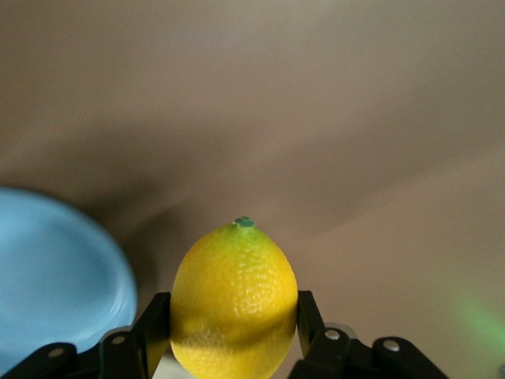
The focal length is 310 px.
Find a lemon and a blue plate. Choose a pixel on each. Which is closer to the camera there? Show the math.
Lemon: at (233, 300), depth ≈ 12.3 cm
Blue plate: at (69, 291), depth ≈ 27.4 cm
Depths: 12.3 < 27.4
Closer to the camera: lemon
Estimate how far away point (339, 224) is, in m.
0.284
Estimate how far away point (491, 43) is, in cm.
23.2
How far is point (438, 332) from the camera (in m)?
0.360
